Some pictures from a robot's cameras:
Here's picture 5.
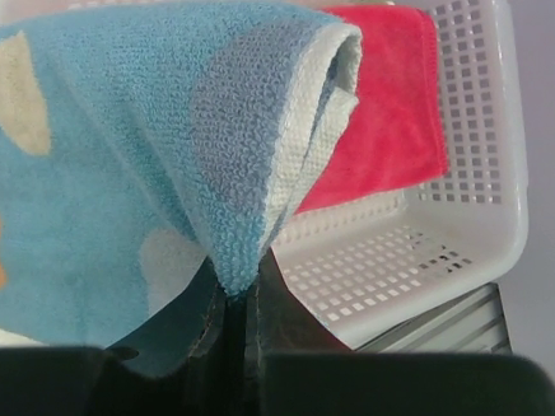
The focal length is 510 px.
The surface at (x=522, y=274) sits 46.7 cm from the camera.
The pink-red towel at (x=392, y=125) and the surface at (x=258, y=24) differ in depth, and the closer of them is the surface at (x=258, y=24).
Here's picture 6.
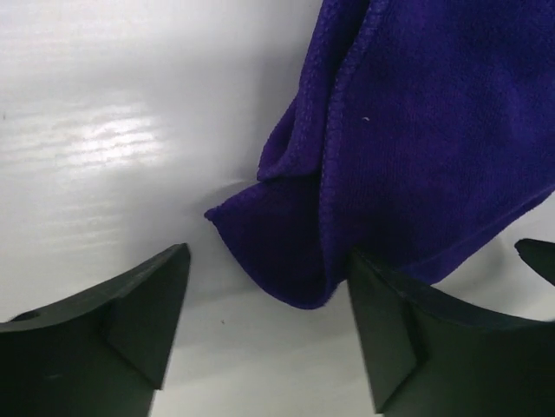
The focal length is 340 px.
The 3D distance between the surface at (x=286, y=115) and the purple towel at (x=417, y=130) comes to 5.5 cm.
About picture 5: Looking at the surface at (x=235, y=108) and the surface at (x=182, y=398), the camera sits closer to the surface at (x=182, y=398).
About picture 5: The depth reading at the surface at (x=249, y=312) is 9.4 cm.
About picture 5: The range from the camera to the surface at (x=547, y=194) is 40.3 cm.
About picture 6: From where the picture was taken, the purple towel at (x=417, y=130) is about 14.0 cm away.
